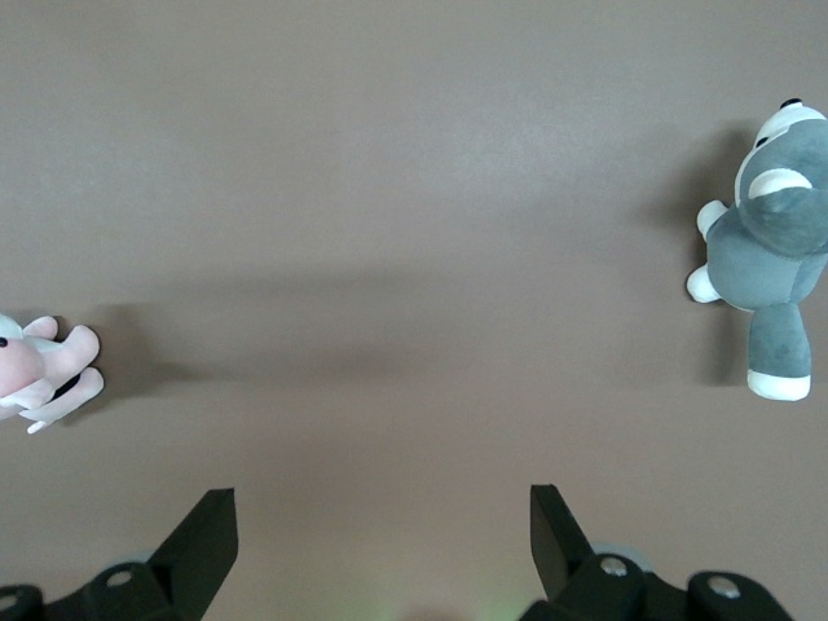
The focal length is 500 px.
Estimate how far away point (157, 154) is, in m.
0.570
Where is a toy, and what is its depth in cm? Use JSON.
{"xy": [35, 362], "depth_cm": 51.4}
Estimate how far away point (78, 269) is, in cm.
60.4
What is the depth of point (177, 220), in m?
0.584
